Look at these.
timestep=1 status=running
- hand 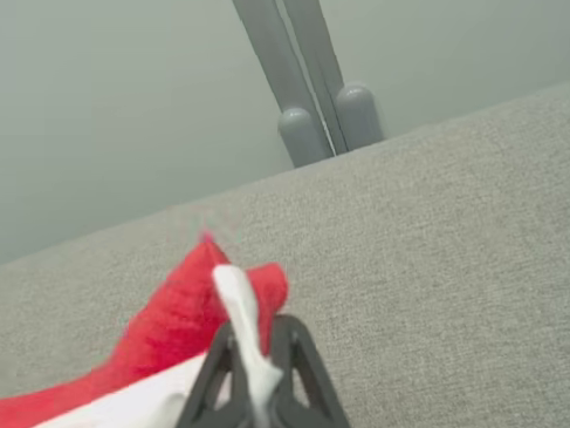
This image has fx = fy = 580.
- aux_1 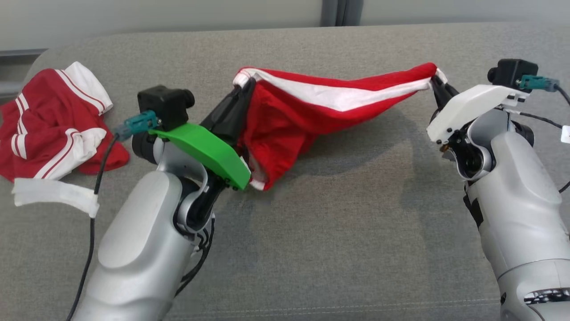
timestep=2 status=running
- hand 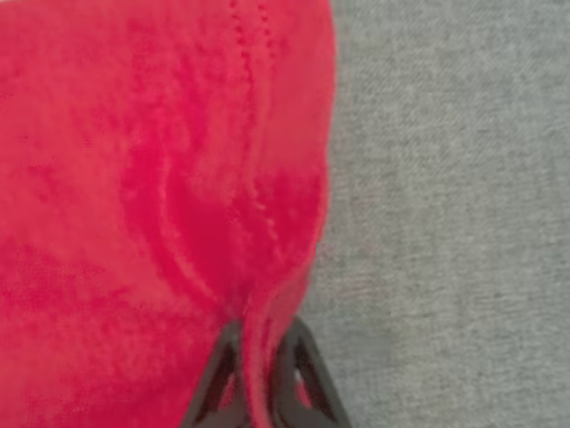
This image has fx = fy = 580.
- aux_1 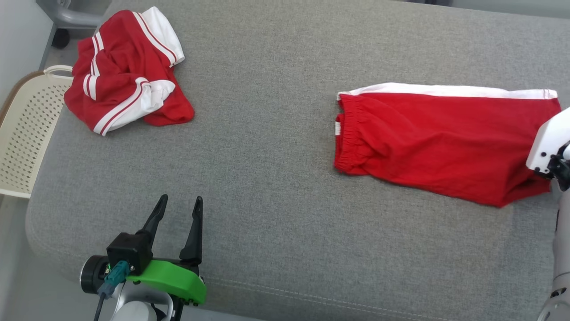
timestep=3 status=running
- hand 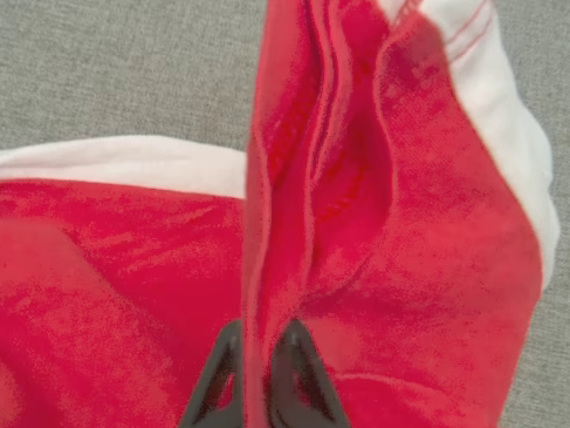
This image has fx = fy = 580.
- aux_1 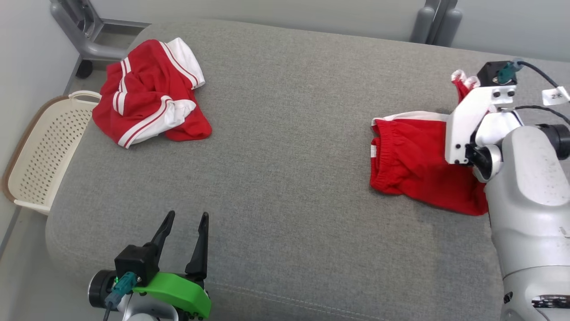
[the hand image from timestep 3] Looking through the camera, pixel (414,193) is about 6 inches away.
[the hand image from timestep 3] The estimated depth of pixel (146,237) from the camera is 7 inches.
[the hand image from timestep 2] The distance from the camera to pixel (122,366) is 4 inches.
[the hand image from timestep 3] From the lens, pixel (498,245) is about 6 inches away.
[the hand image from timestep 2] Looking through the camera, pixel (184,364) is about 4 inches away.
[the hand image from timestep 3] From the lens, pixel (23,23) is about 8 inches away.
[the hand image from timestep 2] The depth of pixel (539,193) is 5 inches.
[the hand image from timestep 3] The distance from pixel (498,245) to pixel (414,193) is 1 inch.
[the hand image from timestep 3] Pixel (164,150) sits 7 inches from the camera.
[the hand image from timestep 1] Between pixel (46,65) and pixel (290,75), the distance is 10 inches.
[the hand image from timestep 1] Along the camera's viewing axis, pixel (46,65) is 24 inches out.
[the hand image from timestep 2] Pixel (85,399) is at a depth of 4 inches.
